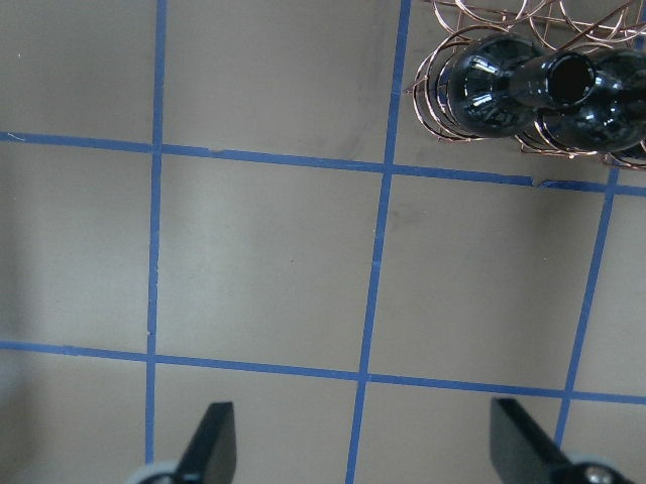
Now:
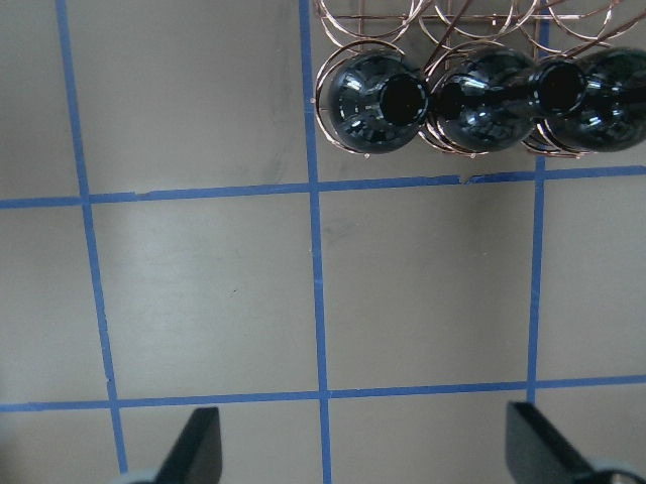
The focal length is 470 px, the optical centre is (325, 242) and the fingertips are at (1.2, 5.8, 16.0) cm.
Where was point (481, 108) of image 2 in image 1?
[613, 104]
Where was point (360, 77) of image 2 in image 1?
[491, 59]
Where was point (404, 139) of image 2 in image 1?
[516, 128]
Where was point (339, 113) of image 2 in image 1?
[463, 91]
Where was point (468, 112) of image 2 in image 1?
[589, 108]
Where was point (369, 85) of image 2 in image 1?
[504, 68]
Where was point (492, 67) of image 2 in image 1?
[618, 68]
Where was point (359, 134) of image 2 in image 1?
[477, 114]
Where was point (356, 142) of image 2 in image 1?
[470, 122]
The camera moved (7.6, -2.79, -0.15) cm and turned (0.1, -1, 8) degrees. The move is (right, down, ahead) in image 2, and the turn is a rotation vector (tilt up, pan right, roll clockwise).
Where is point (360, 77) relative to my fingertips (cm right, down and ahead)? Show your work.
Same point in image 1: (491, 59)
Lens distortion: small
With the camera's turn undone = (491, 59) rotated by (-0.1, 1, -8) degrees = (473, 37)
Parallax in x = 473 - 360 = 113 px
Pixels from centre = 473 - 325 = 148 px
Depth = (focal length * move right - pixels from centre * move ahead) / parallax = (470 * 7.6 - 148 * (-0.15)) / 113 = (3572 - (-22.2)) / 113 = 3594.2 / 113 = 31.8 cm
Right of the camera = (x - centre x) * depth / focal length = (360 - 325) * 31.8 / 470 = 2.4 cm
Down from the camera = (y - centre y) * depth / focal length = (77 - 242) * 31.8 / 470 = -11.2 cm
From the fingertips = (right, down, depth) - fingertips = (2.4, -11.2, 31.8) - (1.2, 5.8, 16.0) = (1.2, -17.0, 15.8) cm
Would the fingertips close on that exact spot? no
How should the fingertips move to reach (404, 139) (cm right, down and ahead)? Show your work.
Same point in image 1: (516, 128)
Lens distortion: small
With the camera's turn undone = (516, 128) rotated by (-0.1, 1, -8) degrees = (508, 102)
Parallax in x = 508 - 404 = 104 px
Pixels from centre = 508 - 325 = 183 px
Depth = (focal length * move right - pixels from centre * move ahead) / parallax = (470 * 7.6 - 183 * (-0.15)) / 104 = (3572 - (-27.45)) / 104 = 3599.45 / 104 = 34.6 cm
Right of the camera = (x - centre x) * depth / focal length = (404 - 325) * 34.6 / 470 = 5.8 cm
Down from the camera = (y - centre y) * depth / focal length = (139 - 242) * 34.6 / 470 = -7.6 cm
From the fingertips = (right, down, depth) - fingertips = (5.8, -7.6, 34.6) - (1.2, 5.8, 16.0) = (4.6, -13.4, 18.6) cm
Would the fingertips close on that exact spot? no
